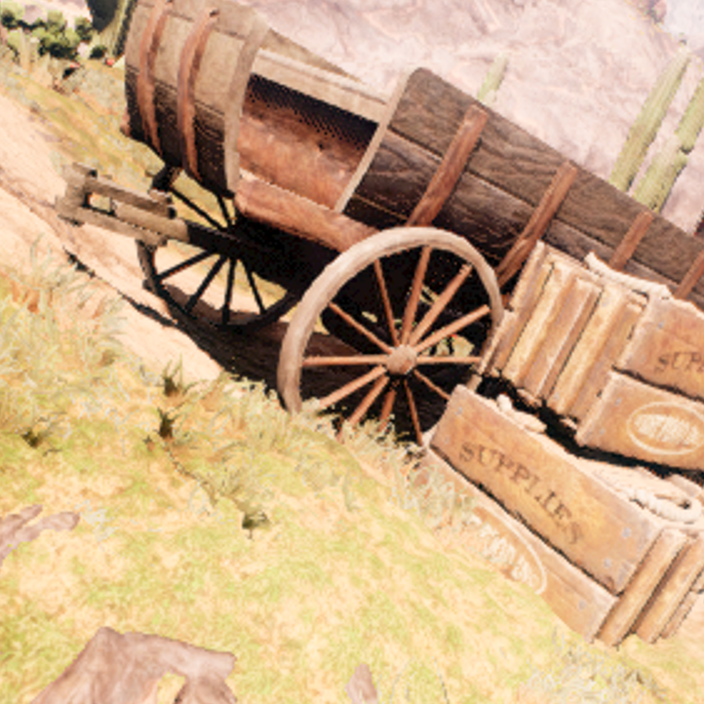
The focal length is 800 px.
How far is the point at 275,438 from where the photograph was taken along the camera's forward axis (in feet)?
8.19

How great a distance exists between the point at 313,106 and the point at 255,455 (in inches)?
85.7

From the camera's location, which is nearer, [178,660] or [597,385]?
[178,660]

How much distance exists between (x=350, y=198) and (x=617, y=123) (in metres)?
34.9

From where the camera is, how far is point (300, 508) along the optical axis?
2.28 metres

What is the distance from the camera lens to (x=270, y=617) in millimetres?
1911

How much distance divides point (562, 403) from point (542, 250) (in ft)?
2.13

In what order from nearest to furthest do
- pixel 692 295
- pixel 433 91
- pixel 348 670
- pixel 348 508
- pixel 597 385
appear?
pixel 348 670 < pixel 348 508 < pixel 597 385 < pixel 433 91 < pixel 692 295

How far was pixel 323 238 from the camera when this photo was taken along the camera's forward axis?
3.44m

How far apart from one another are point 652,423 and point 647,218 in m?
1.45

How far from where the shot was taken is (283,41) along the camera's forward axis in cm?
464

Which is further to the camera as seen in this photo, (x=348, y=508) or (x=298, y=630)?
(x=348, y=508)

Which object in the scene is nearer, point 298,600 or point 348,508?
point 298,600

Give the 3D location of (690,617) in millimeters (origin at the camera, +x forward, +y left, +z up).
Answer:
(3325, -1514, -1182)

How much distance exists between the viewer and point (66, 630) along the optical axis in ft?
5.66

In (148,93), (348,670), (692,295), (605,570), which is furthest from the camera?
(692,295)

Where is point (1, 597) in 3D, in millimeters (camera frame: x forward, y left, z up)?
(1714, 764, -542)

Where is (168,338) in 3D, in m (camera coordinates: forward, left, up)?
(3.71, 0.81, 0.03)

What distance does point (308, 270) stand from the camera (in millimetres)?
4228

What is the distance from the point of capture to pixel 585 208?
402 centimetres

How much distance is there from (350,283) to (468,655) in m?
2.12

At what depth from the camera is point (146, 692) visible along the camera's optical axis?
1.68 meters

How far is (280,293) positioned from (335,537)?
470cm
